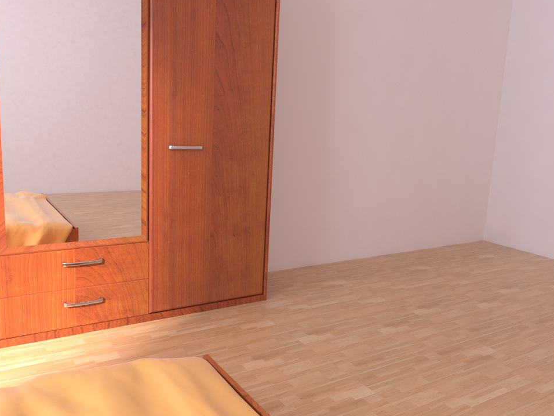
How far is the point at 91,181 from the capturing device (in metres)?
2.40

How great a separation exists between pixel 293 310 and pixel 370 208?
4.57ft

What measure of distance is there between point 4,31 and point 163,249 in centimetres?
120

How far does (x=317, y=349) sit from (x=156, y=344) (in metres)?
0.76

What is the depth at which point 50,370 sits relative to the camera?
216 centimetres

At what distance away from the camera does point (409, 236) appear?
433cm

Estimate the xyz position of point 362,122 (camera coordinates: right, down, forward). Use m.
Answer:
(0.64, -0.64, 3.82)

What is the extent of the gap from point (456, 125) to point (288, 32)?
1.85m

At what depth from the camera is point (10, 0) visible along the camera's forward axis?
6.90 ft

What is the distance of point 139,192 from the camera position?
2.53 meters

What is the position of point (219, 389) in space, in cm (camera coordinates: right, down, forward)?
(-16, 52, 148)

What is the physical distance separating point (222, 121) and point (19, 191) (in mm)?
1024

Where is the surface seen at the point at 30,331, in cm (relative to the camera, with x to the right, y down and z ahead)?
(-114, 57, 239)

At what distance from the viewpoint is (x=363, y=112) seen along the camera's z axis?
3.81m

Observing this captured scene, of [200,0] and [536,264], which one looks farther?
[536,264]

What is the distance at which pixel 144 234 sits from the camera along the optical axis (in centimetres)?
259

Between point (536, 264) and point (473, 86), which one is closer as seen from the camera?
point (536, 264)

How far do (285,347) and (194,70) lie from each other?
1.43 m

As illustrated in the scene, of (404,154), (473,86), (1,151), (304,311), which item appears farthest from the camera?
(473,86)

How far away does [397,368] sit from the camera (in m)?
2.31

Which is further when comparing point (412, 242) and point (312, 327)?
point (412, 242)

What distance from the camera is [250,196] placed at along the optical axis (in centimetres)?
288

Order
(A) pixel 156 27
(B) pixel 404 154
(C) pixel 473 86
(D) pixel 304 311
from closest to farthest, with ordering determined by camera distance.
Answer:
(A) pixel 156 27 → (D) pixel 304 311 → (B) pixel 404 154 → (C) pixel 473 86
